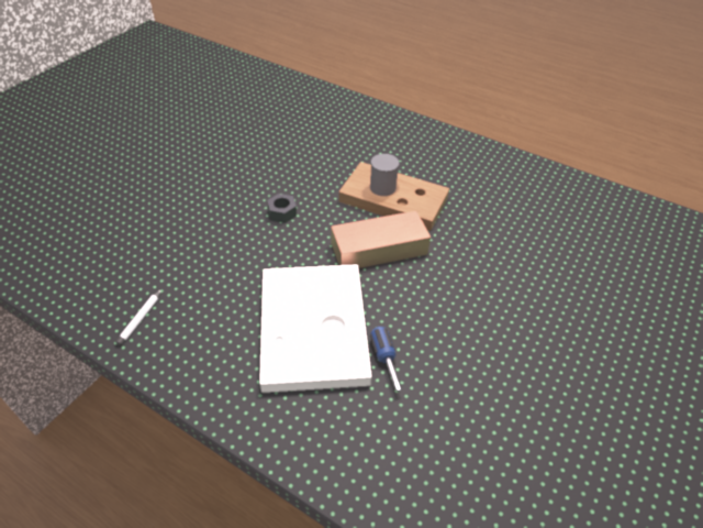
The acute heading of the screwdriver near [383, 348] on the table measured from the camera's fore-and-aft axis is 15°.
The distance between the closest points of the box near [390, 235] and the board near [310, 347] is 5 millimetres.
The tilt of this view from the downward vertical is 43°.
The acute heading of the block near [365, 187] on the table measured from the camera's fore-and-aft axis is 67°.
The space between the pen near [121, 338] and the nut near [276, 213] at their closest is 190 millimetres.
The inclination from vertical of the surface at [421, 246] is 0°.
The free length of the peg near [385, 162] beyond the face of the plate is 48 millimetres.
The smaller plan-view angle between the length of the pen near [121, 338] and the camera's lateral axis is 70°.
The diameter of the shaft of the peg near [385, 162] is 40 millimetres.
